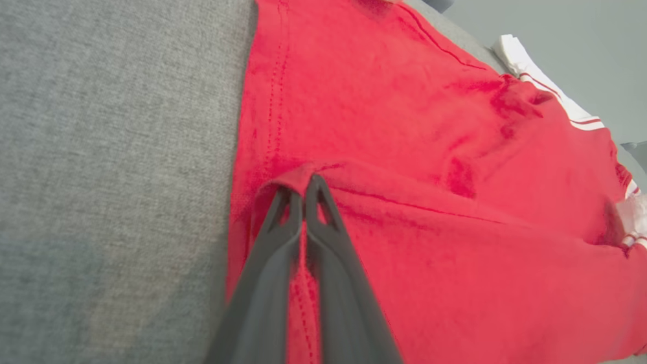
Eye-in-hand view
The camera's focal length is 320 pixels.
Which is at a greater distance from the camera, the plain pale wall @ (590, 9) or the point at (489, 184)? The plain pale wall @ (590, 9).
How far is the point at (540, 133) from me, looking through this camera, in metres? Roughly 0.241 m.
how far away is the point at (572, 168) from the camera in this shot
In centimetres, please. Roughly 27.0 cm.
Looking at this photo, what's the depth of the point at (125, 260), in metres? Roughly 0.089 m.
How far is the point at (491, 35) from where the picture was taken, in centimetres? Roughly 65.1 cm.
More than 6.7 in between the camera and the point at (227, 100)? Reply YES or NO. NO.
